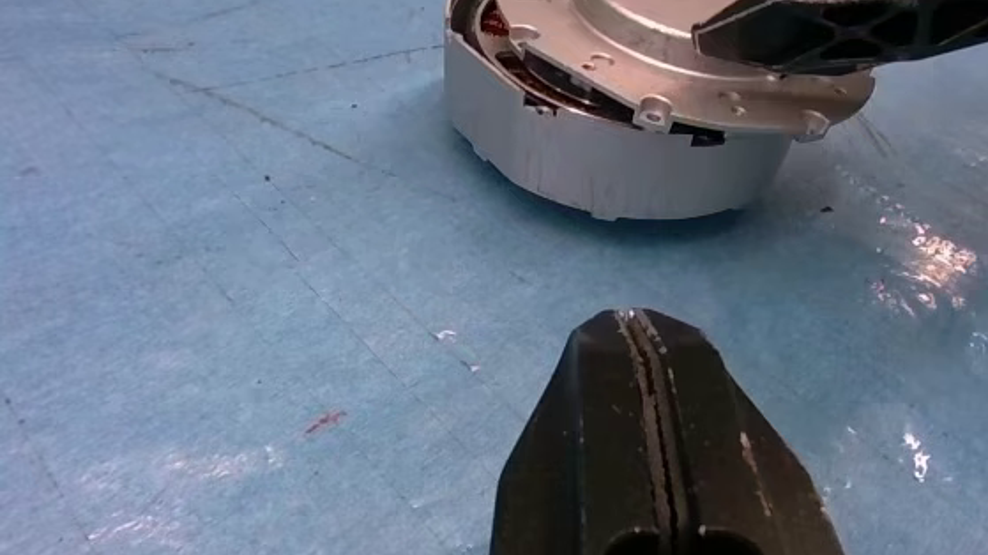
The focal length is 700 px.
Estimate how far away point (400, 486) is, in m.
0.118
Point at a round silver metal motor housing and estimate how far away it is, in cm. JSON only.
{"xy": [578, 85], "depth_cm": 15.2}
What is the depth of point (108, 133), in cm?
17.2
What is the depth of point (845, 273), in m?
0.174
